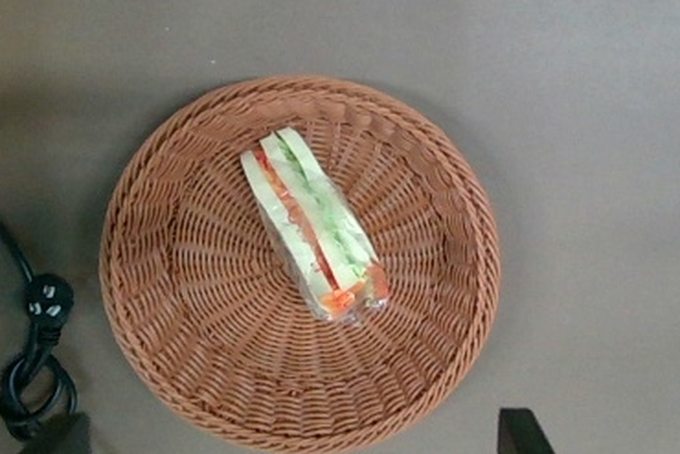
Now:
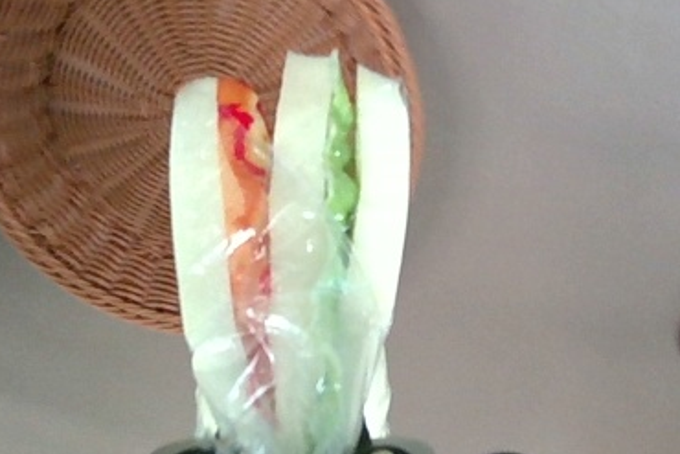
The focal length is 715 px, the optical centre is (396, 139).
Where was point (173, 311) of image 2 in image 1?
[329, 434]
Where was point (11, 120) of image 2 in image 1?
[154, 310]
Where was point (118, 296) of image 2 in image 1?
[279, 435]
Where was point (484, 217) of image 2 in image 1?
[562, 271]
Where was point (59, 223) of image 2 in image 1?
[212, 386]
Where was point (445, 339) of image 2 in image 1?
[564, 388]
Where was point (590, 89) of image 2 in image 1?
[614, 137]
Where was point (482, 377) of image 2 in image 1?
[606, 413]
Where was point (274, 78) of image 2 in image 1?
[357, 208]
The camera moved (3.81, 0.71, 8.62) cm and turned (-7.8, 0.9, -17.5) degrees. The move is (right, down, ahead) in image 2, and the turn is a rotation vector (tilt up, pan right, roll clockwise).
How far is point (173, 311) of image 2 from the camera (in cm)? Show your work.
Match in image 1: (329, 434)
Lens distortion: small
Corrected for the turn = (329, 434) rotated by (7.8, -0.9, 17.5) degrees = (253, 294)
Parallax in x = 253 - 173 = 80 px
Pixels from centre = 253 - 396 = -143 px
Depth = (focal length · move right - pixels from centre · move ahead) / parallax = (715 · 3.81 - (-143) · 8.62) / 80 = (2724.15 - (-1232.66)) / 80 = 3956.81 / 80 = 49.5 cm
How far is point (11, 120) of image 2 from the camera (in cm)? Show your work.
Match in image 1: (154, 310)
Lens distortion: small
Corrected for the turn = (154, 310) rotated by (7.8, -0.9, 17.5) degrees = (120, 131)
Parallax in x = 120 - 11 = 109 px
Pixels from centre = 120 - 396 = -276 px
Depth = (focal length · move right - pixels from centre · move ahead) / parallax = (715 · 3.81 - (-276) · 8.62) / 109 = (2724.15 - (-2379.12)) / 109 = 5103.27 / 109 = 46.8 cm
